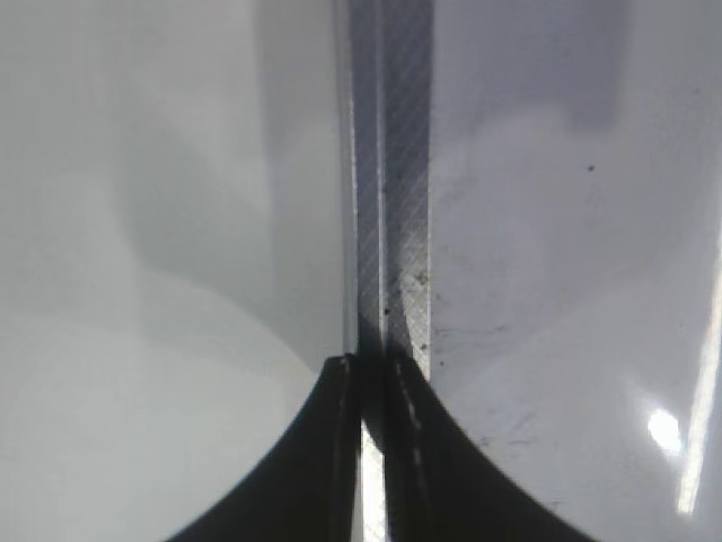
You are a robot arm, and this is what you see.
- how much further does the gripper need to advance to be level with the frame strip near (372,364)
- 8mm
- to point at the frame strip near (372,364) how must the gripper move in left right and up down
- left 0mm / up 8mm
